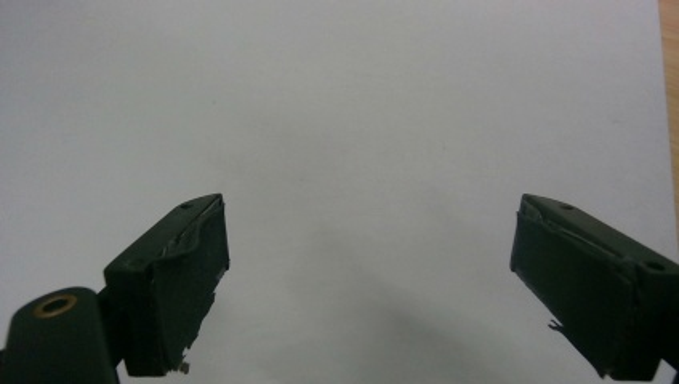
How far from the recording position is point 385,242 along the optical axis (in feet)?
0.47

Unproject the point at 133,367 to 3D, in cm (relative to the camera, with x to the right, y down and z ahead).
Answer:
(-3.9, 3.3, 6.6)

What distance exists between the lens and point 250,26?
20.4 centimetres

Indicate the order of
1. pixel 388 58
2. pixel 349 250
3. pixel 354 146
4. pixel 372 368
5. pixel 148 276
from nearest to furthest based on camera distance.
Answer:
pixel 148 276
pixel 372 368
pixel 349 250
pixel 354 146
pixel 388 58

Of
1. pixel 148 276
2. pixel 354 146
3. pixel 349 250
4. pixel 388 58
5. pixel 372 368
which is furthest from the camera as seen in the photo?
pixel 388 58

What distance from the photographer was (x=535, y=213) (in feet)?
0.28

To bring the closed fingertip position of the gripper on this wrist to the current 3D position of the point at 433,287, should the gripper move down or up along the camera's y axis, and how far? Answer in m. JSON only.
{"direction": "down", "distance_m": 0.029}

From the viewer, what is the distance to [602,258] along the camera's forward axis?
0.215ft

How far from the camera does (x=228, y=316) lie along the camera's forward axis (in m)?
0.12

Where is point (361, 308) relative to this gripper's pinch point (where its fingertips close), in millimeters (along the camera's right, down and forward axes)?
(0, 35, 17)

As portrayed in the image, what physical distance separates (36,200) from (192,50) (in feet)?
0.34

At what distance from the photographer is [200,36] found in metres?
0.20

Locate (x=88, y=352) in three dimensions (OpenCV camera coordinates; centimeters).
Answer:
(-3.7, 2.4, 5.1)

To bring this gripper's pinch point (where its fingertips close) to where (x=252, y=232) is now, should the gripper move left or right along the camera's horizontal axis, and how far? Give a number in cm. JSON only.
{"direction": "left", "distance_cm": 4.3}

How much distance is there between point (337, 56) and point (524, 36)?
0.13 metres

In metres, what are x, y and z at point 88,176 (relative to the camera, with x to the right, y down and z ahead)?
(-0.104, -0.007, 0.144)

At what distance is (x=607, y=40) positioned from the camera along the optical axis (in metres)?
0.24

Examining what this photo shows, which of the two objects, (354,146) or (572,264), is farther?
(354,146)

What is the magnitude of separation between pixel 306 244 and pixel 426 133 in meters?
0.09

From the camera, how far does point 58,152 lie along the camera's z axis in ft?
0.49

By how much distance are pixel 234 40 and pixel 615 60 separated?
244mm

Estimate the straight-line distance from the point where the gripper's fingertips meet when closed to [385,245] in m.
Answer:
0.04

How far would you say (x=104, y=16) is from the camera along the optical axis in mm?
196

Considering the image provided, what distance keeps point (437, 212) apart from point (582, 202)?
7.4cm

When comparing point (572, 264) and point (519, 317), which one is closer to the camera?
point (572, 264)

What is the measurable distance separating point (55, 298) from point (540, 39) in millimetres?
281

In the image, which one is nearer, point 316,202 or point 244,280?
point 244,280
